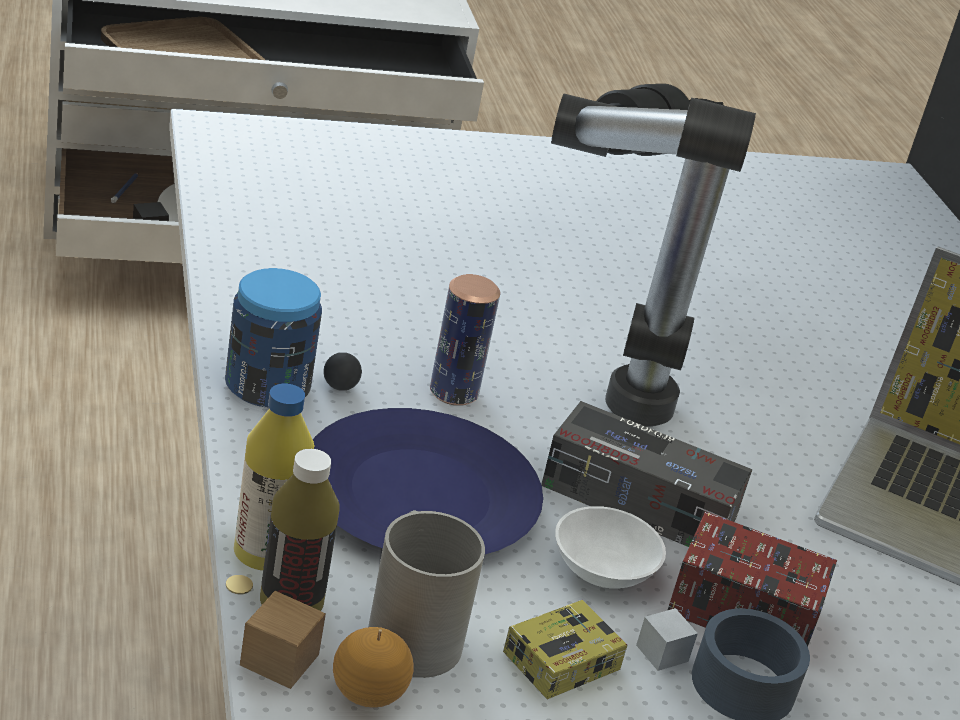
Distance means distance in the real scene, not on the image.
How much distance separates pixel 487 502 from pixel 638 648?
0.728 feet

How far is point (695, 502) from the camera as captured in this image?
1.581m

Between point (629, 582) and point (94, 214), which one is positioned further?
point (94, 214)

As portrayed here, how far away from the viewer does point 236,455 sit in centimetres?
160.4

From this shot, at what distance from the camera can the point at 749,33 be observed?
461.4 cm

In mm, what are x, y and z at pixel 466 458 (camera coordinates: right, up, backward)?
(-13, -98, -1655)

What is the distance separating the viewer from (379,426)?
5.455 feet

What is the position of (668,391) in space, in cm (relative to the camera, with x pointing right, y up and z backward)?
(20.1, -3.4, -177.2)

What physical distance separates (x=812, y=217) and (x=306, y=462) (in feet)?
3.694

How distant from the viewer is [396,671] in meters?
1.326

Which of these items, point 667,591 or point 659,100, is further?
point 659,100

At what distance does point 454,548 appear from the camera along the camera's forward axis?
1.414 meters

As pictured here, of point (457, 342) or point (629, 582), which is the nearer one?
point (629, 582)

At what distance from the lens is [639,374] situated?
175.4 cm

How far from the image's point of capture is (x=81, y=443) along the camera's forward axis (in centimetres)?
256.6

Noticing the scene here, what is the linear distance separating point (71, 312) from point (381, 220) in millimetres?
1004

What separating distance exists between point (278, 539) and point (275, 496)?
0.036 m
